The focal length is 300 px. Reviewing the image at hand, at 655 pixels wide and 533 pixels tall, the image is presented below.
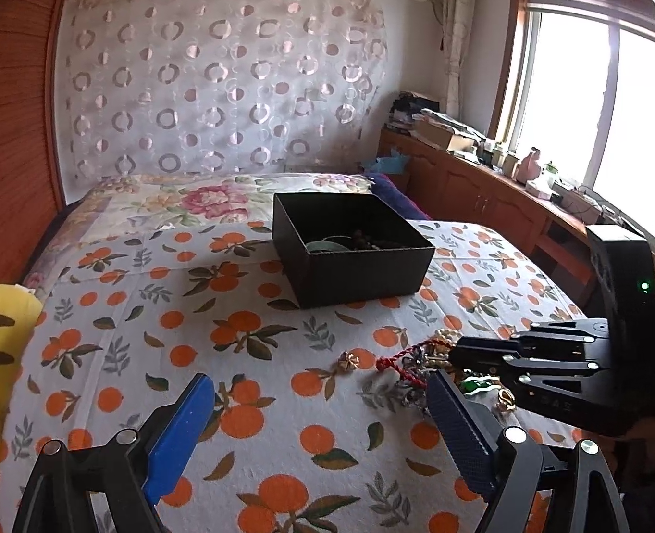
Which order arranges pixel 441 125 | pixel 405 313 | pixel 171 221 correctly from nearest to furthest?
pixel 405 313
pixel 171 221
pixel 441 125

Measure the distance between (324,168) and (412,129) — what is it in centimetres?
73.8

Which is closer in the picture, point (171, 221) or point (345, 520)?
point (345, 520)

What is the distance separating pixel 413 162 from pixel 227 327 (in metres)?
1.996

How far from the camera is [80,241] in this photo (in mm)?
636

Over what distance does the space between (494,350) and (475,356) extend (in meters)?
0.014

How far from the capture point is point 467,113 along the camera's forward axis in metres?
1.853

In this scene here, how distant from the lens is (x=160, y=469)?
56mm

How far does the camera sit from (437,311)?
0.282 meters

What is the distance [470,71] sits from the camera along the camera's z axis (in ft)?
5.564

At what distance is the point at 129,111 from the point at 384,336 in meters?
2.127

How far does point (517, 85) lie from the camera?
147.0 cm

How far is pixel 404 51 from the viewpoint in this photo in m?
1.846

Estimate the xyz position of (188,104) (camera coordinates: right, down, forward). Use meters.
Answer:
(-0.905, -1.105, 1.601)

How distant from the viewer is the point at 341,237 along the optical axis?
0.347 meters

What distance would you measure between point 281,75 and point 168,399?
2.107 m

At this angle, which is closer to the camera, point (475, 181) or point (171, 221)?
point (171, 221)

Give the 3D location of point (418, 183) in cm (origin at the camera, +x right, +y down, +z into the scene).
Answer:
(62.0, -58.0, 191.2)

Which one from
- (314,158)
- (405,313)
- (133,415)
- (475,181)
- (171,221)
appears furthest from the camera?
(314,158)

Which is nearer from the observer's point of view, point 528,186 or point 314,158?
point 528,186

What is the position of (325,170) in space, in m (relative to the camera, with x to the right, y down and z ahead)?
(-0.016, -0.745, 2.215)

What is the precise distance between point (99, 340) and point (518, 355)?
32.1 cm

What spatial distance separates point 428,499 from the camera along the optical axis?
13.0cm
